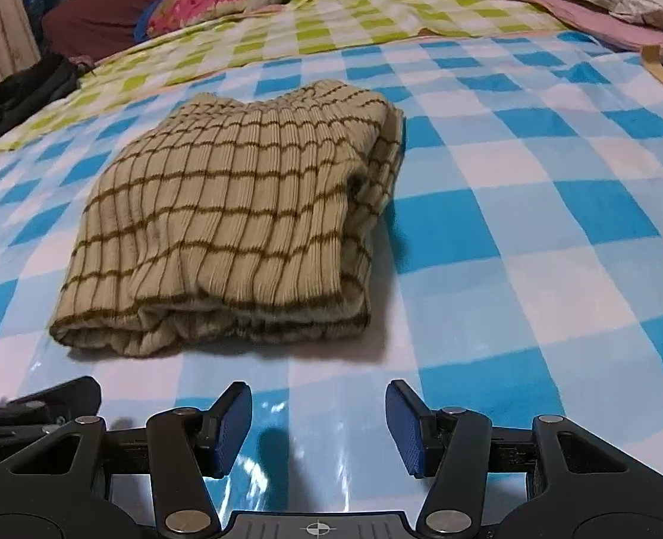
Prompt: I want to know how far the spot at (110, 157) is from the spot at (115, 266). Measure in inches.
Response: 11.0 inches

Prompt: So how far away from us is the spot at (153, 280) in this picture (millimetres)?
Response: 198 millimetres

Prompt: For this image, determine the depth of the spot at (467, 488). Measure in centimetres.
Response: 6.4 centimetres

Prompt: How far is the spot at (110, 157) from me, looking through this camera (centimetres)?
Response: 44.0 centimetres

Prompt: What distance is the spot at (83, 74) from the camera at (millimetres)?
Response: 1026 millimetres

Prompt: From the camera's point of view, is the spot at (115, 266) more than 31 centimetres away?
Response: Nope

